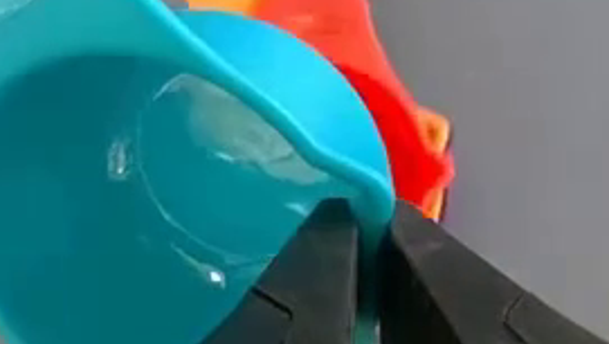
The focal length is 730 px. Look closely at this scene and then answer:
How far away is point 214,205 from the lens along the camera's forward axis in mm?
130

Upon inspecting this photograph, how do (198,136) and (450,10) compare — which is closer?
(198,136)

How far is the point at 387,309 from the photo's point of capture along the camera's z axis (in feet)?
0.312

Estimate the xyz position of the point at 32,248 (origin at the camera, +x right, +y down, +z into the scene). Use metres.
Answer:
(-0.045, 0.013, 0.123)

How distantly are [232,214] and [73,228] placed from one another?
0.027 meters

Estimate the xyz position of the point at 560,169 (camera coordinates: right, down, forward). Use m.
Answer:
(0.084, -0.001, 0.238)

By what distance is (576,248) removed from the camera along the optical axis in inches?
8.97

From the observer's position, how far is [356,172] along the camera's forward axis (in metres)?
0.100

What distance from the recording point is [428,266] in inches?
3.28

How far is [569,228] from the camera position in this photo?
0.230 metres

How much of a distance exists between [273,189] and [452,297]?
55 mm

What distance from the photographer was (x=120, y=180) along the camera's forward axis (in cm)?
12.9

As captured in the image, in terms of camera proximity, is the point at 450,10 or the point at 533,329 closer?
the point at 533,329

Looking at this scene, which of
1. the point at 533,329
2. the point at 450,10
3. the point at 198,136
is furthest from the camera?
the point at 450,10

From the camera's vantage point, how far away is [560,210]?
233mm

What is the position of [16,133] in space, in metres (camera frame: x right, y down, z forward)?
(-0.044, -0.006, 0.113)

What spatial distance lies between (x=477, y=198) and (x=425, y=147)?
5.5cm

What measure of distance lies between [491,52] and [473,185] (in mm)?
51

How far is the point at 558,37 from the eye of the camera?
255 millimetres

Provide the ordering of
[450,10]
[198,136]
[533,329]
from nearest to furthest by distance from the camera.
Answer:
1. [533,329]
2. [198,136]
3. [450,10]

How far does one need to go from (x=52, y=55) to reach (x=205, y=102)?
3.0 cm
